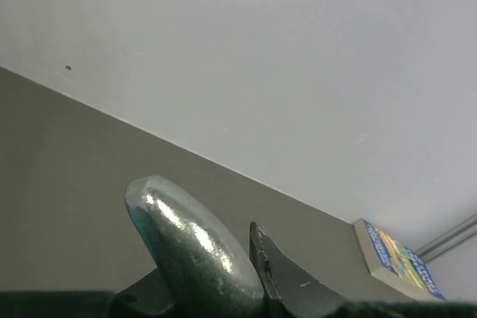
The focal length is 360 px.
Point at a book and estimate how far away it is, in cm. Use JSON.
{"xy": [392, 263], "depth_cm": 67.8}
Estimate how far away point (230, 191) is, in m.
0.549
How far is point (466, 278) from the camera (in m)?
0.773
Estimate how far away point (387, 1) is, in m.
0.427
